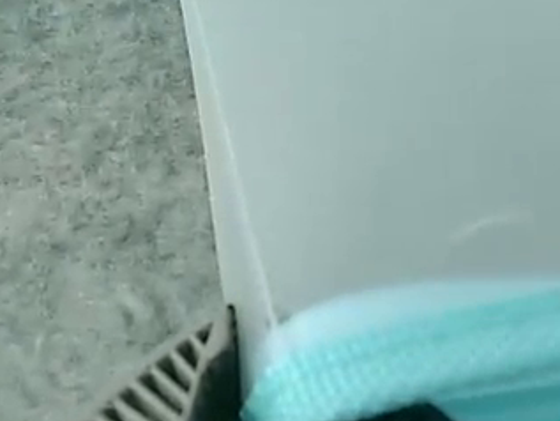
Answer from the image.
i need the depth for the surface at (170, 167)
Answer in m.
0.223

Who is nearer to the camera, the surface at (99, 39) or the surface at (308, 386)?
surface at (308, 386)

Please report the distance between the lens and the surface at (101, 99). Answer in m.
0.234

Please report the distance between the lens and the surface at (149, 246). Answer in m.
0.214

